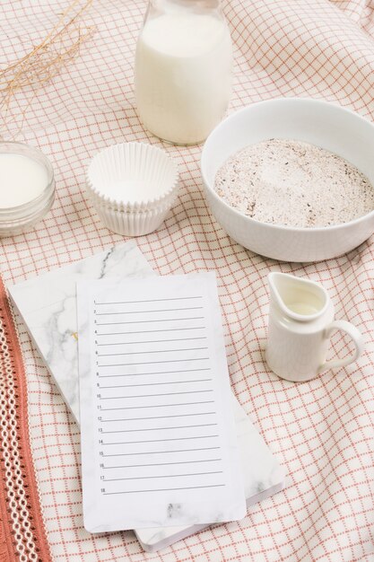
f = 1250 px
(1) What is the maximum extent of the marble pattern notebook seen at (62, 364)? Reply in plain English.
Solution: The maximum extent of the marble pattern notebook seen at (62, 364) is roughly 219 mm.
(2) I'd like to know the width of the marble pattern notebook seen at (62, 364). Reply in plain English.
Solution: The real width of the marble pattern notebook seen at (62, 364) is roughly 111 mm.
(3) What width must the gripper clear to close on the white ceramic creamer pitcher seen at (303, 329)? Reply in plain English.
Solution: The width of the white ceramic creamer pitcher seen at (303, 329) is 70 mm.
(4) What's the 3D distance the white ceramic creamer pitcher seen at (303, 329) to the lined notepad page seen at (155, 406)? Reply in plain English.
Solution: The lined notepad page seen at (155, 406) lies at a distance from the white ceramic creamer pitcher seen at (303, 329) of about 113 mm.
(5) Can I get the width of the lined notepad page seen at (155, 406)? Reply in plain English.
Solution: To grasp the lined notepad page seen at (155, 406), the gripper must open about 100 mm.
